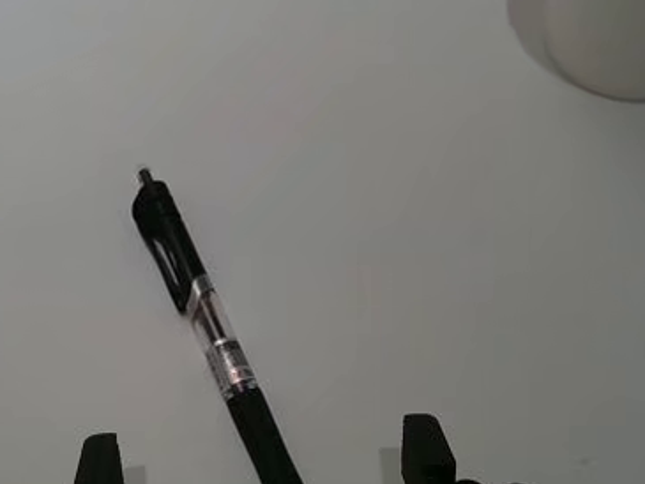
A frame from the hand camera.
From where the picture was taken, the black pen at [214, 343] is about twenty-two centimetres away.
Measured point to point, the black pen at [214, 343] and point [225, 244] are four centimetres apart.
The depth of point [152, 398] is twenty-two centimetres.
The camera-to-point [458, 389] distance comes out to twenty-three centimetres.
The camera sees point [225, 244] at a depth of twenty-five centimetres.
